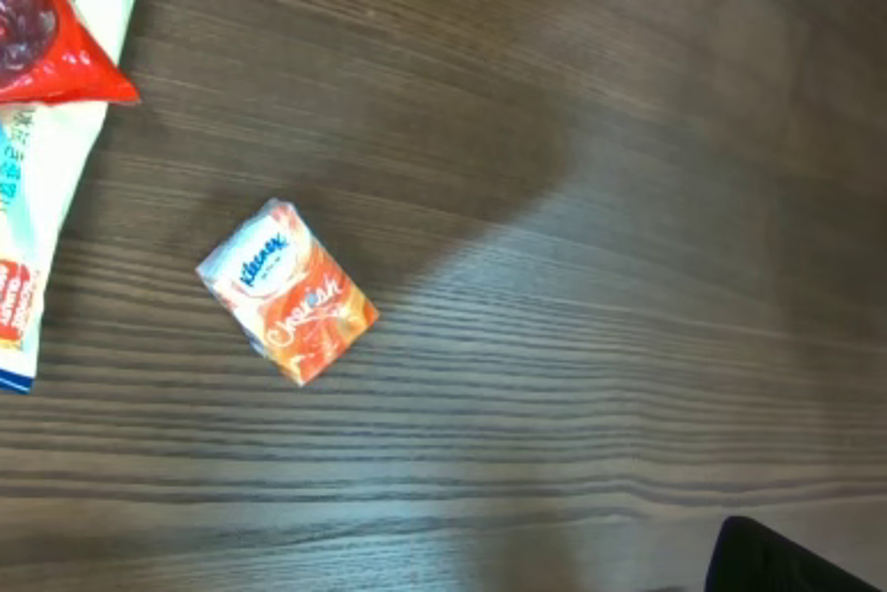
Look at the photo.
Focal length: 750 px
Question: How long is the small orange pack at (273, 274) at its longest point? Measure in inches.
Answer: 3 in

Question: The small orange pack at (273, 274) — depth? Measure in inches.
Answer: 13 in

Question: How wide does the small orange pack at (273, 274) measure? Measure in inches.
Answer: 2 in

